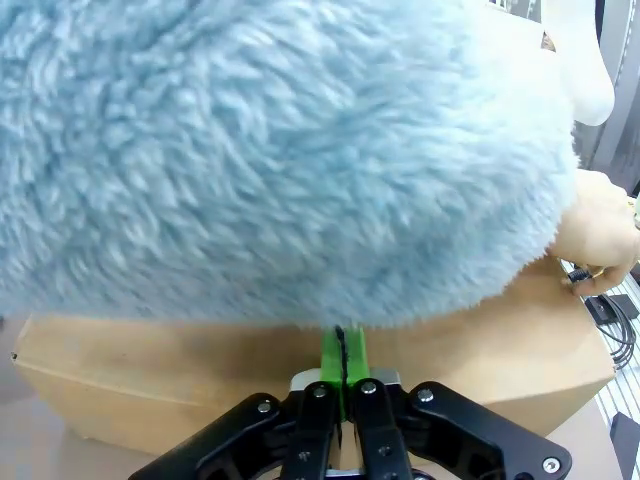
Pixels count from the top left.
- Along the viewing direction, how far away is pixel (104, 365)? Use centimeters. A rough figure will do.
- 15 cm, roughly.
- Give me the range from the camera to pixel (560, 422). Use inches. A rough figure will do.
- I'd say 8 in.
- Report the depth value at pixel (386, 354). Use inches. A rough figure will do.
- I'd say 7 in.
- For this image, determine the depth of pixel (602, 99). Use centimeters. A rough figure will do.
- About 44 cm from the camera.
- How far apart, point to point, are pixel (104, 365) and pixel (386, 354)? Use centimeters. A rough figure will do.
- It's about 14 cm.
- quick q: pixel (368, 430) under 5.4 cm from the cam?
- no
